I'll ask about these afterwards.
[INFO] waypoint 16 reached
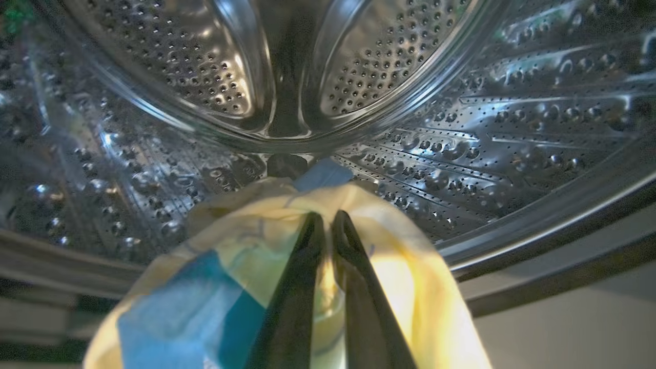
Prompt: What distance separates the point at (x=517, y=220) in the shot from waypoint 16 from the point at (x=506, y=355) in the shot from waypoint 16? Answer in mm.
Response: 78 mm

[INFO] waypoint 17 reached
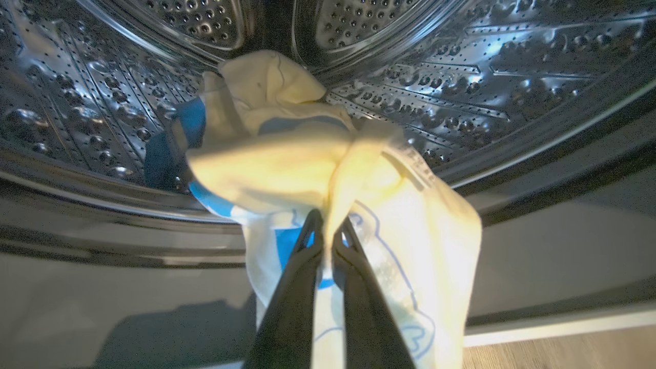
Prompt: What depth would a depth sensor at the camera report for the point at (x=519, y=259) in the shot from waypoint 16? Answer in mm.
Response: 147 mm

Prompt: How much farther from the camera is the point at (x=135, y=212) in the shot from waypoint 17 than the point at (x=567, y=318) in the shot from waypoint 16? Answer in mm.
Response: 28 mm

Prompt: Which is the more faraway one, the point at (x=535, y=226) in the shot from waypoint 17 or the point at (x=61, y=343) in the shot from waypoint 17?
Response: The point at (x=535, y=226) in the shot from waypoint 17

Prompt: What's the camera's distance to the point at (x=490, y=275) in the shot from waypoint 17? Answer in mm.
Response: 139 mm

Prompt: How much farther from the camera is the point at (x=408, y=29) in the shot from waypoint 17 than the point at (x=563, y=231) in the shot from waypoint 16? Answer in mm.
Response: 186 mm

